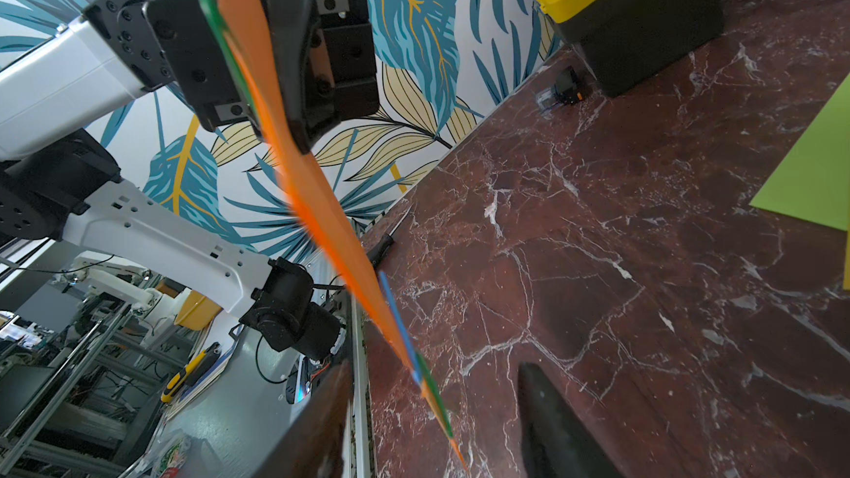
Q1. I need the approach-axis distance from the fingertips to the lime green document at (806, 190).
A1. about 6.4 in

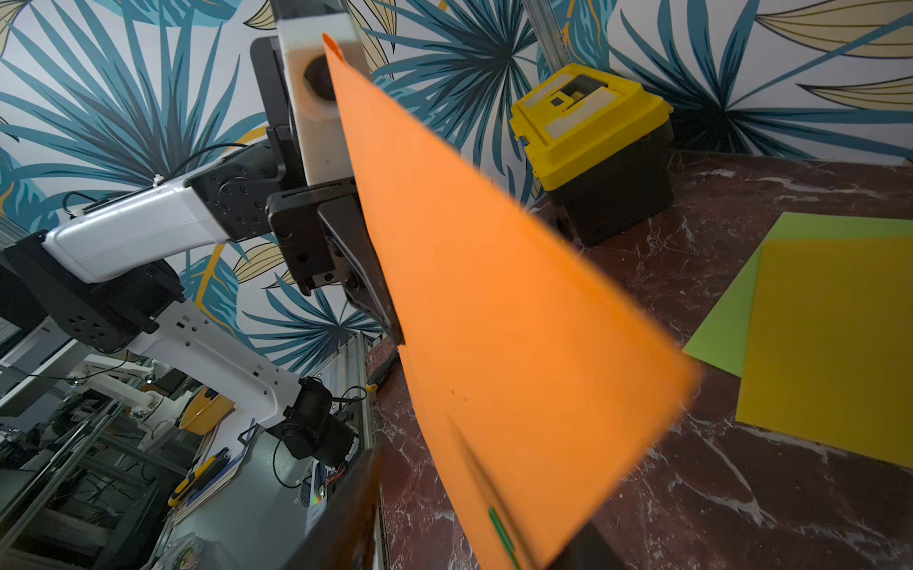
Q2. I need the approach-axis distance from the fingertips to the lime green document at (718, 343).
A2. about 8.3 in

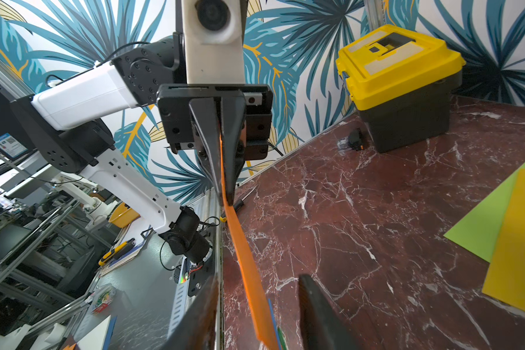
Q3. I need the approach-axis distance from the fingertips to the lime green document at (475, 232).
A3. about 6.3 in

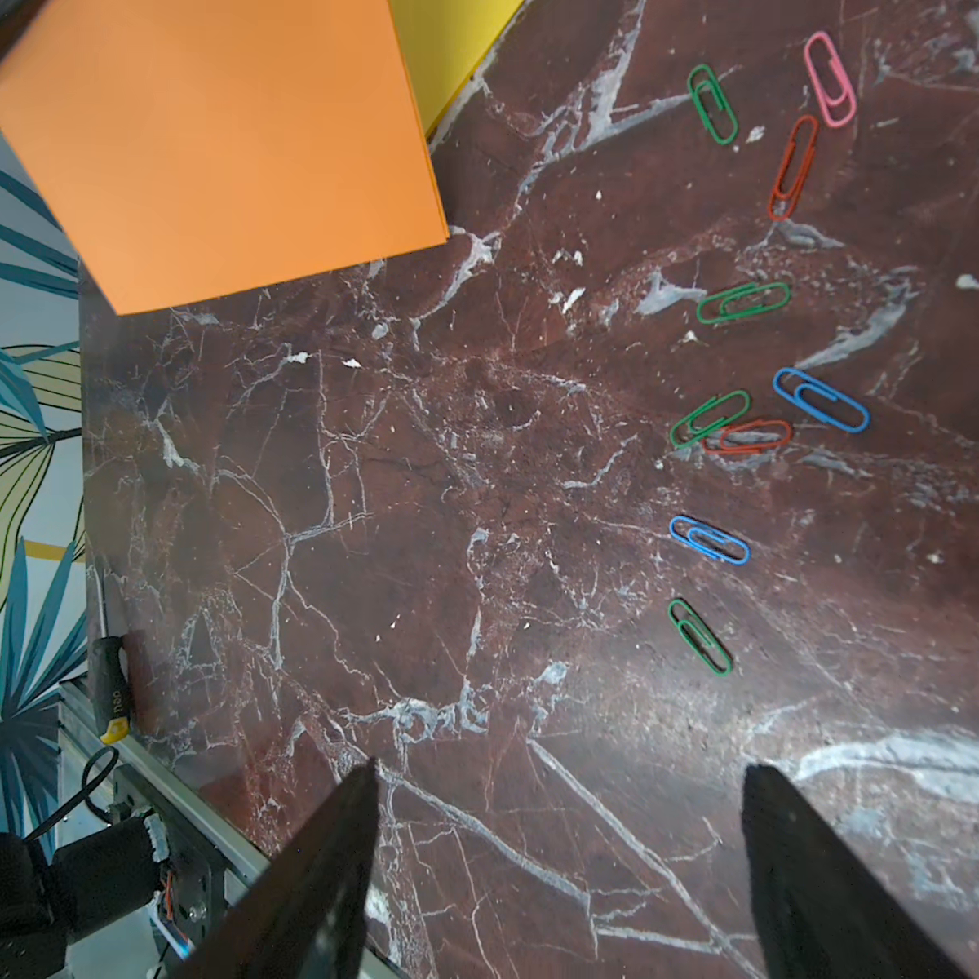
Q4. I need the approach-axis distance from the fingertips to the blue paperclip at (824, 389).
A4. about 3.7 in

